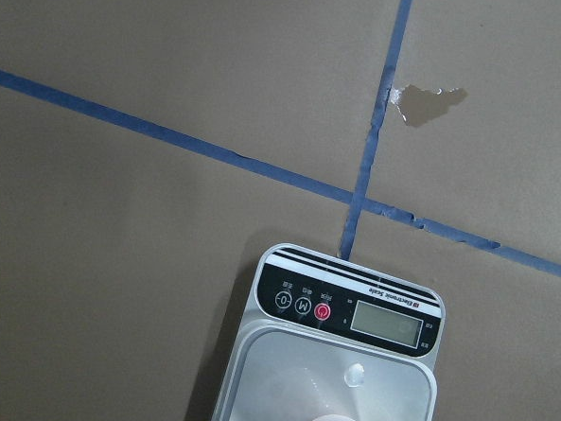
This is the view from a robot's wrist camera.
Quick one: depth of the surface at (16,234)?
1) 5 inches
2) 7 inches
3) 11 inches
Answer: 3)
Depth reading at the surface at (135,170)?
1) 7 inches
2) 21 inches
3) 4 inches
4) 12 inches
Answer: 4)
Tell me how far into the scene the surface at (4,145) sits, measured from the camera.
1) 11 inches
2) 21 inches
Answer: 1)
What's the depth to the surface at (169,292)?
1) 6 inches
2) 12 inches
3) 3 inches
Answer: 2)
